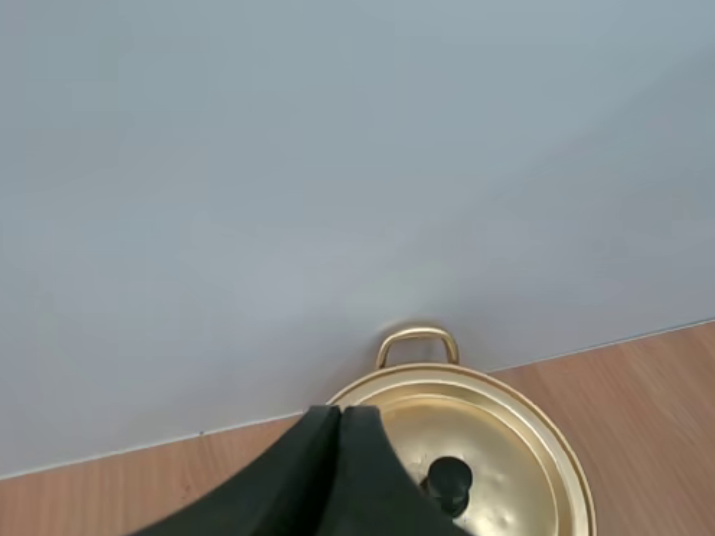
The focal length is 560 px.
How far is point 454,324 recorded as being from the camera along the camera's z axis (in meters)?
0.380

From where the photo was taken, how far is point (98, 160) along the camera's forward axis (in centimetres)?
21.7

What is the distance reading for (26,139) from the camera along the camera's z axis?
0.204 metres

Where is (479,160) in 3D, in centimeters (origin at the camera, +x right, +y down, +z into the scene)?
(5.9, -5.1, 26.7)

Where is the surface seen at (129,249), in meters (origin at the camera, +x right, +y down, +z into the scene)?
(-0.100, -0.008, 0.255)

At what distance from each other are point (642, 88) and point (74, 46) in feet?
0.773

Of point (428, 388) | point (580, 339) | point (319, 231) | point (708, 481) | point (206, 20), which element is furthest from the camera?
point (580, 339)

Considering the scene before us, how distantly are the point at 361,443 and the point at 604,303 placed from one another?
1.195ft

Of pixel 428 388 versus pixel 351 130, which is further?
pixel 428 388

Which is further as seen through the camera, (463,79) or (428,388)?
(428,388)

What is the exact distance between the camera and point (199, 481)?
374 mm

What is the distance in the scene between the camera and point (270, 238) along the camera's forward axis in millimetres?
272

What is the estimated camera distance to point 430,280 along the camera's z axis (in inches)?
13.11

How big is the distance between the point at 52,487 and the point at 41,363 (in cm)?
12.0

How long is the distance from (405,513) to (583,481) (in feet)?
0.925

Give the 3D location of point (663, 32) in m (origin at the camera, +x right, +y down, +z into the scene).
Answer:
(0.133, -0.103, 0.236)

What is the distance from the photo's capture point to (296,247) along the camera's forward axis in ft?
0.922

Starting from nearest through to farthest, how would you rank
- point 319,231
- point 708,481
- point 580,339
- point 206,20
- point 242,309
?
point 206,20, point 319,231, point 242,309, point 708,481, point 580,339

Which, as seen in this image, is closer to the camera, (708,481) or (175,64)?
(175,64)

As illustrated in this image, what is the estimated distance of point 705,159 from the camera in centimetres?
31.2

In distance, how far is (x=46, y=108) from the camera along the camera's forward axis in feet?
0.647

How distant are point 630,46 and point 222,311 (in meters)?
0.235

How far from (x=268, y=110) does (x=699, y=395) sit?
41.9 cm
